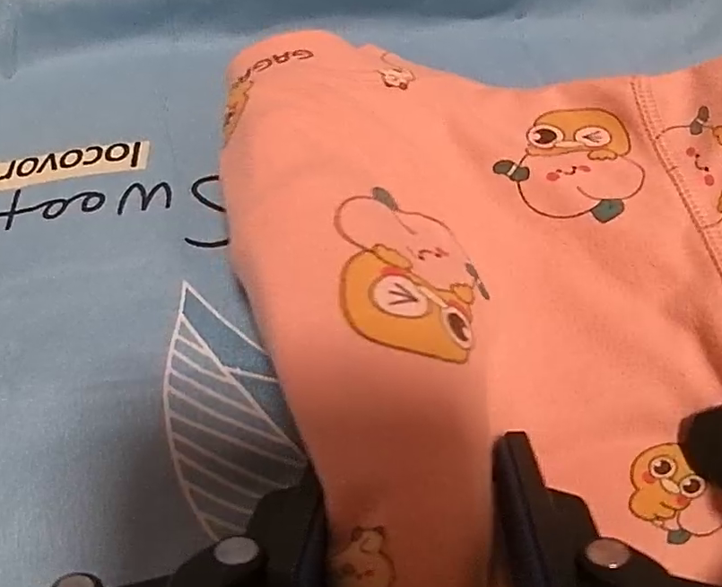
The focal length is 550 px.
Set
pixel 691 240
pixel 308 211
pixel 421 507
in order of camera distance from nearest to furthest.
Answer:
pixel 421 507 → pixel 308 211 → pixel 691 240

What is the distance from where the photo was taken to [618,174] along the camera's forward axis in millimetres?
152

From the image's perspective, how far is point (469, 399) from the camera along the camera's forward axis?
104 millimetres

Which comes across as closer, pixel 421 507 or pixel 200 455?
pixel 421 507

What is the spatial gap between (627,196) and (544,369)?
0.06 metres

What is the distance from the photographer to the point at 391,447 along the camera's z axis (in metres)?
0.10

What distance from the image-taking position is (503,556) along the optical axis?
0.301 ft

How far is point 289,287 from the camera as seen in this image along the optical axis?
11.0 cm

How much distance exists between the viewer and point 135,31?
197 mm

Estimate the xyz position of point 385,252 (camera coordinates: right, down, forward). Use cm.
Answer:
(0.5, -0.9, 11.7)

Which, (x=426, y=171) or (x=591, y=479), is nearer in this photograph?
(x=591, y=479)

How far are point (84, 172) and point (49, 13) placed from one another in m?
0.09

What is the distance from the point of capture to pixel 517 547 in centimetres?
8.3

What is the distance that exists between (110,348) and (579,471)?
0.401 feet

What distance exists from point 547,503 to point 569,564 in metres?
0.01

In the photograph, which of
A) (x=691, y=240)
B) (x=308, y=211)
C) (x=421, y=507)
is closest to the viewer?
(x=421, y=507)

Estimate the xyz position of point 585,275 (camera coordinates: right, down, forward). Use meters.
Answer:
(0.061, -0.005, 0.141)

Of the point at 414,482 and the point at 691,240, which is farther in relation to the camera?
the point at 691,240

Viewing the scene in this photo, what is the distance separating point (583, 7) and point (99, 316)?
26.8 centimetres

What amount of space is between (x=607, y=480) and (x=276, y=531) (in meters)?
0.08

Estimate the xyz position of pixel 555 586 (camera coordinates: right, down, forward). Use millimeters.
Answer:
(27, 43, 69)

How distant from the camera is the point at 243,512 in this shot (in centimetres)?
11.8

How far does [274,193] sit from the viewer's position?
0.395ft
